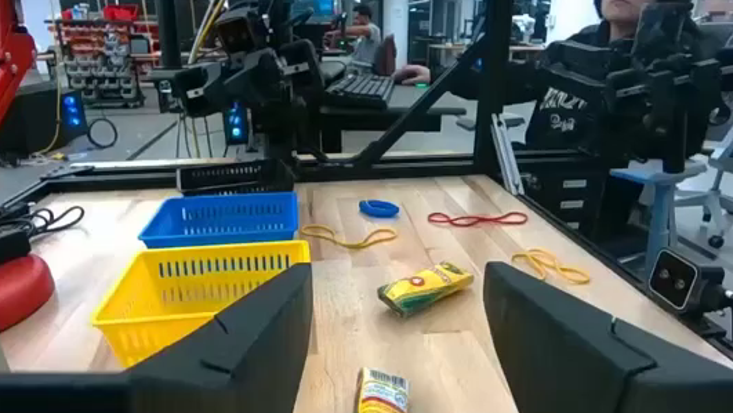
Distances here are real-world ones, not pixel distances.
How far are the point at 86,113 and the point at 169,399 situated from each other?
577.9cm

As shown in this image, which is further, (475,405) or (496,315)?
(475,405)

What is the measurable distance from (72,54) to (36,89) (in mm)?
495

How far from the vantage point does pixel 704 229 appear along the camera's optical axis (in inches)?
99.23

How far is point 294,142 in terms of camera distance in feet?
2.48

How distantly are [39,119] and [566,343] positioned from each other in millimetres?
5465

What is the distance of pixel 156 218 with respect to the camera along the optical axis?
46.8cm

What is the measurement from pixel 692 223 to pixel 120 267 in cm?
303.1

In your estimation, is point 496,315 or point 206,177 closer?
point 496,315

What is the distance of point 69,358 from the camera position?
0.35 metres

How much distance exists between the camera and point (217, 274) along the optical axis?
1.318 ft

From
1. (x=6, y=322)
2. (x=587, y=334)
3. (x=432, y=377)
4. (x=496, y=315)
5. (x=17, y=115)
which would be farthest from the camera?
(x=17, y=115)

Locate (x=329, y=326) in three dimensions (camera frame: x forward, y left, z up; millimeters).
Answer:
(388, 32, -104)

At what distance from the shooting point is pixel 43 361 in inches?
13.50

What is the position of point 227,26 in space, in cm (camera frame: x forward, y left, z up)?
(55.3, 17.5, 22.5)

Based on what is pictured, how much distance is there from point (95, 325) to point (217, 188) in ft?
1.28

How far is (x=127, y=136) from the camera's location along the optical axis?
4.67 m

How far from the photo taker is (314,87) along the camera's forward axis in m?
0.56

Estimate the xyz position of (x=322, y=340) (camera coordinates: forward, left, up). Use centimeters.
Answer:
(37.0, 3.7, -11.0)

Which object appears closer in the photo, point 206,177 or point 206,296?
point 206,296

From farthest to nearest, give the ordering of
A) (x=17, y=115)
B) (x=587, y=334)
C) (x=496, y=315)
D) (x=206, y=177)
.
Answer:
(x=17, y=115)
(x=206, y=177)
(x=496, y=315)
(x=587, y=334)

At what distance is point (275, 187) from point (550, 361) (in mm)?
609

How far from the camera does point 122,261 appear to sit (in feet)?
1.62
